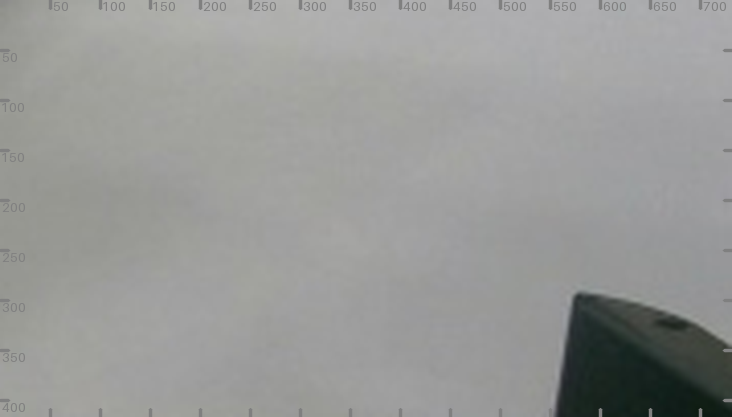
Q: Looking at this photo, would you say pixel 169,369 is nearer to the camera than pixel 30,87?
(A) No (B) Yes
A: B
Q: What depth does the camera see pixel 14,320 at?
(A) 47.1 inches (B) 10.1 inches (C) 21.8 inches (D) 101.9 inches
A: B
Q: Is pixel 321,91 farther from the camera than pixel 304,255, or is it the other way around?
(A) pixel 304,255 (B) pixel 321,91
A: B
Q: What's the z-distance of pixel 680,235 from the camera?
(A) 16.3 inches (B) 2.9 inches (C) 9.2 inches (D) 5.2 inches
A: C
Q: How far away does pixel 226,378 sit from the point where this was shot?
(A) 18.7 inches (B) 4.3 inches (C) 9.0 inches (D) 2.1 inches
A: C
